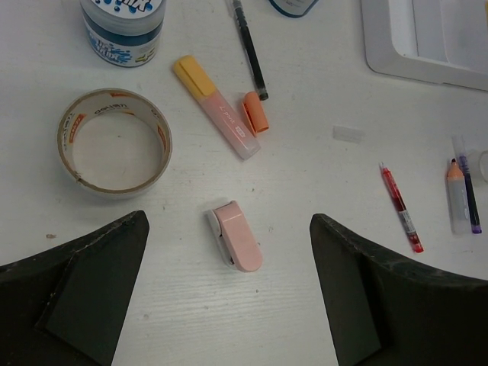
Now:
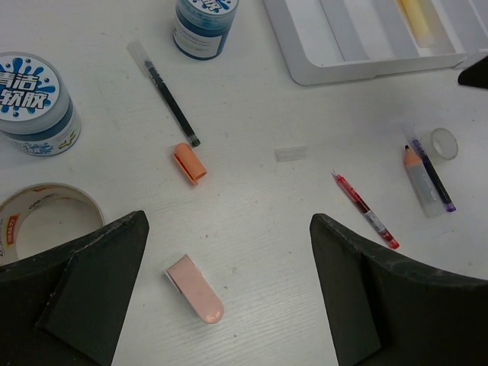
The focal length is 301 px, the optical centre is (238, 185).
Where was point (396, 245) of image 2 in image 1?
[421, 249]
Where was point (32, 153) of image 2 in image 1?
[107, 59]
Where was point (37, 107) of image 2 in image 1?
[139, 8]
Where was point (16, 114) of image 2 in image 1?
[117, 9]
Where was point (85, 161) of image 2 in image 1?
[155, 82]
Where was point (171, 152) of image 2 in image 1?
[239, 98]
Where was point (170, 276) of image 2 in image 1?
[216, 216]
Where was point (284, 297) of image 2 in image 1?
[309, 268]
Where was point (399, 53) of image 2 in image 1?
[472, 67]
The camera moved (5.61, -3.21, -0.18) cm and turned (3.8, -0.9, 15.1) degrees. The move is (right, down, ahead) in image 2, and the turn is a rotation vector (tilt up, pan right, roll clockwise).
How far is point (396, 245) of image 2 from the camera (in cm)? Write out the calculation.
In image 1: (421, 249)
Lens distortion: small
Without the rotation = (421, 249) rotated by (-3.8, 0.9, -15.1) degrees = (443, 219)
Shift in x = 443 - 396 = 47 px
Pixels from centre = 443 - 238 = 205 px
Depth = (focal length * move right - pixels from centre * move ahead) / shift = (301 * 5.61 - 205 * (-0.18)) / 47 = (1688.61 - (-36.9)) / 47 = 1725.51 / 47 = 36.7 cm
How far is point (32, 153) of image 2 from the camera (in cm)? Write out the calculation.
In image 1: (107, 59)
Lens distortion: small
Without the rotation = (107, 59) rotated by (-3.8, 0.9, -15.1) degrees = (90, 119)
Shift in x = 90 - 32 = 58 px
Pixels from centre = 90 - 238 = -148 px
Depth = (focal length * move right - pixels from centre * move ahead) / shift = (301 * 5.61 - (-148) * (-0.18)) / 58 = (1688.61 - 26.64) / 58 = 1661.97 / 58 = 28.7 cm
